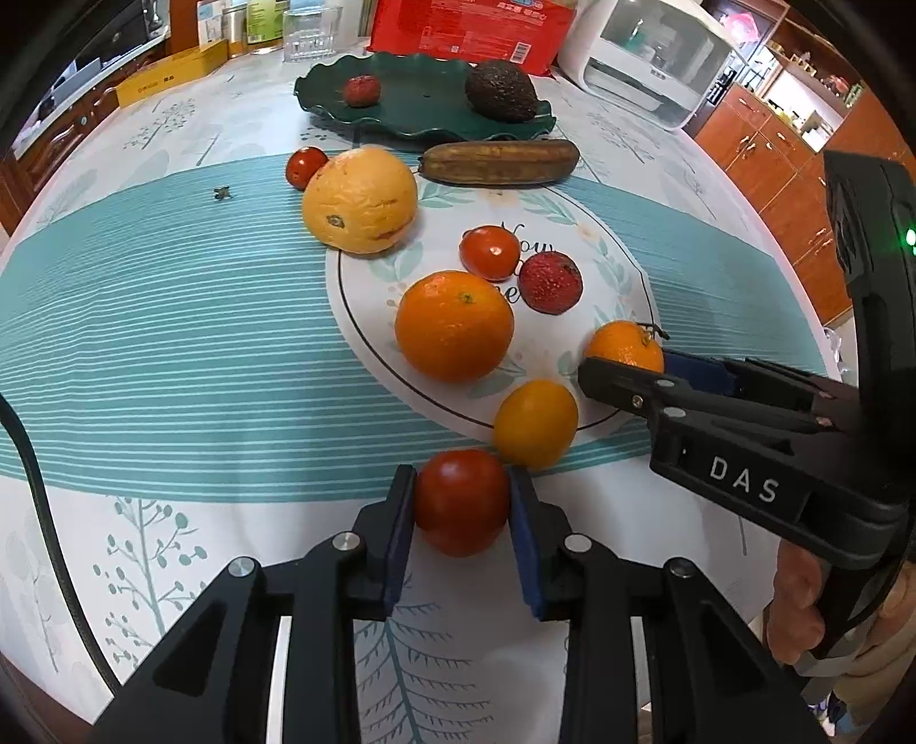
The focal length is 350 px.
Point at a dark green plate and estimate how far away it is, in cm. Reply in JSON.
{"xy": [424, 102], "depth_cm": 24.3}
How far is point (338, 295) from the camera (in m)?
0.154
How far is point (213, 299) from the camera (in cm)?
13.9
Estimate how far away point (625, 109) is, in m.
0.423
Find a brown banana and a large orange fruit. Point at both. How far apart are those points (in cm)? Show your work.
Brown banana: at (539, 161), depth: about 19.5 cm
Large orange fruit: at (453, 324), depth: about 12.3 cm
Difference across the image: about 14.0 cm
Depth difference = 19.5 - 12.3 = 7.2 cm
Straight-line distance = sqrt(difference across the image^2 + depth difference^2) = sqrt(14.0^2 + 7.2^2) = 15.7 cm
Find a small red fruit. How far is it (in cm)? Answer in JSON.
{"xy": [548, 277], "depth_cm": 15.8}
